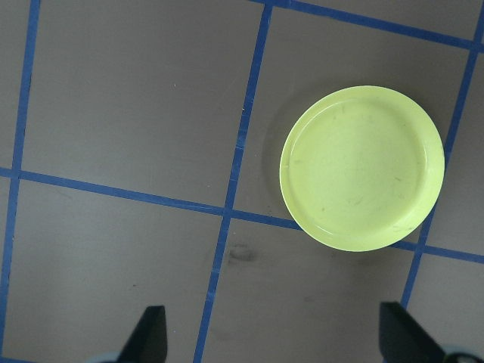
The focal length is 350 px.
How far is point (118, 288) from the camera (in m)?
0.42
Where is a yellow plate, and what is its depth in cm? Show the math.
Position in the image: (361, 169)
Edge pixels: (361, 86), (361, 250)
Size in pixels = 250 - 86 = 164 px
True size ≈ 18.6 cm
Distance from the camera = focal length × true size / size in pixels = 350 × 18.6 / 164 = 39.7 cm
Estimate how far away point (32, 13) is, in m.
0.37
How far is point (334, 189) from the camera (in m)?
0.41
